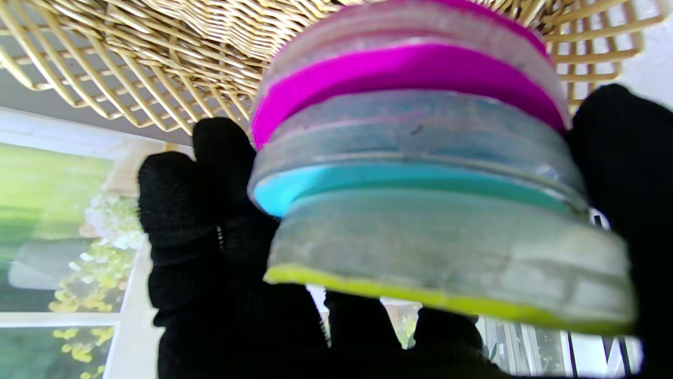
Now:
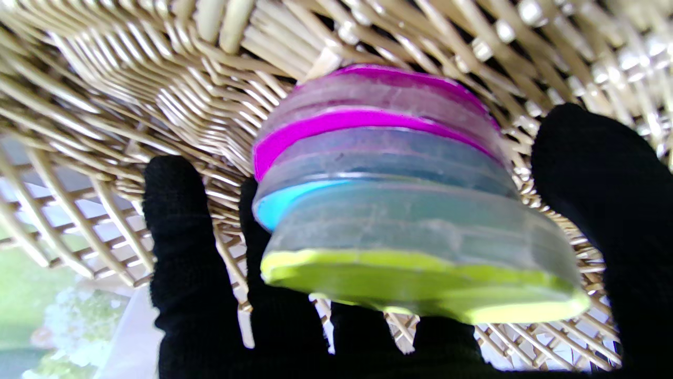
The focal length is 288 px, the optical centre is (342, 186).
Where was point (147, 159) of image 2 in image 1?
[125, 18]
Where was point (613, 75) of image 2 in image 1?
out of view
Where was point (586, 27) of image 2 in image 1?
out of view
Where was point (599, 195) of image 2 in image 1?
on the gripper
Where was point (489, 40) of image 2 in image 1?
out of view
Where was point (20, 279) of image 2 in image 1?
[58, 190]
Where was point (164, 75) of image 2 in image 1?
out of view
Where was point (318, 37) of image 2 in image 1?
out of view
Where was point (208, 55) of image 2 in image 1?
out of view
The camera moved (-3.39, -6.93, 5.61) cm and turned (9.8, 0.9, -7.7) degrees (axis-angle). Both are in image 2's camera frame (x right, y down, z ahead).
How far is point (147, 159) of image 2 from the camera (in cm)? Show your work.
Match in image 1: (125, 18)
Lens distortion: small
Corrected for the turn = (125, 18) rotated by (-9.8, -0.9, 7.7) degrees = (157, 52)
Shift in y = 52 - 159 = -107 px
Pixels from centre = 52 - 186 = -134 px
Depth = (focal length * move down - pixels from centre * move ahead) / shift = (288 * (-6.93) - (-134) * 5.61) / (-107) = (-1995.84 - (-751.74)) / (-107) = -1244.1 / (-107) = 11.6 cm
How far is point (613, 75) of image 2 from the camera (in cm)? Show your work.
Match in image 1: out of view, so can't triangulate
Depth by eye ~ 7.4 cm
